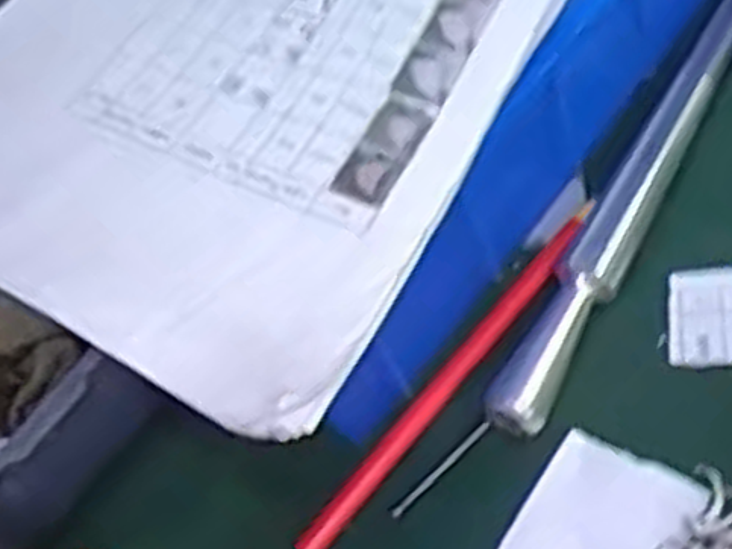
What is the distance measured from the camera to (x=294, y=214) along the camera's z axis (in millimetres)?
367

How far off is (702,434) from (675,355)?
31 mm

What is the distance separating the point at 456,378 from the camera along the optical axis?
411 millimetres

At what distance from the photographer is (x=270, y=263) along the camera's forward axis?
1.180 feet

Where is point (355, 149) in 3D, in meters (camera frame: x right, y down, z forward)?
(-0.003, -0.040, 0.368)

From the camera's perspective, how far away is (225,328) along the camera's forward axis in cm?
34.8

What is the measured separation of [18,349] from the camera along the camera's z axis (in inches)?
16.39

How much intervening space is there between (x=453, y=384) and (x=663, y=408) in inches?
2.97

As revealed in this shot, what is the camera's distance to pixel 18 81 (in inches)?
17.27

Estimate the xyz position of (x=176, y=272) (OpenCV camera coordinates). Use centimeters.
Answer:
(-5.7, -0.1, 36.6)

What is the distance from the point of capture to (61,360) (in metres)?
0.41

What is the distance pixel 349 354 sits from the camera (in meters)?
0.33

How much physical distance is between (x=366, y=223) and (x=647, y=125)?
0.14 m

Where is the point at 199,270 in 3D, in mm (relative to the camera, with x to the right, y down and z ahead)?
(-50, -1, 365)

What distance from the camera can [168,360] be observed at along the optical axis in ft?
1.14

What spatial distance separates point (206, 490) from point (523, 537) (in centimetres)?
12.1

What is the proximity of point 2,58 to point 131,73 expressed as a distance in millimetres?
56

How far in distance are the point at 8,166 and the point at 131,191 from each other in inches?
1.96
